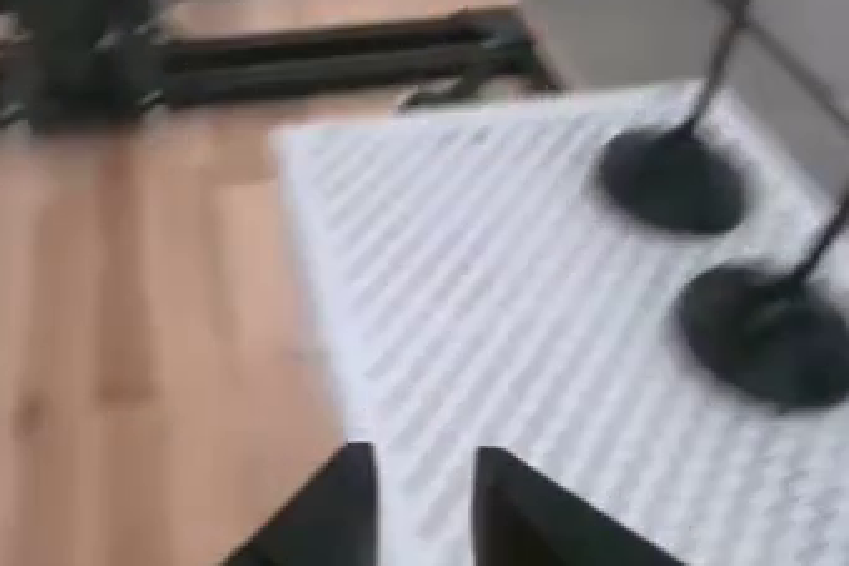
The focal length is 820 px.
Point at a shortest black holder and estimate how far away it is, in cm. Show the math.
Location: (767, 334)
Endpoints: (707, 273), (837, 402)
Apparent size = √((837 - 707)² + (402 - 273)²) = 183 px
Actual size ≈ 6.4 cm
Distance from the camera = focal length · actual size / apparent size = 820 · 6.4 / 183 = 28.7 cm
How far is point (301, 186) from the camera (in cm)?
35.0
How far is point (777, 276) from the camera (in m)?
0.305
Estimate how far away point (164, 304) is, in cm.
51.1
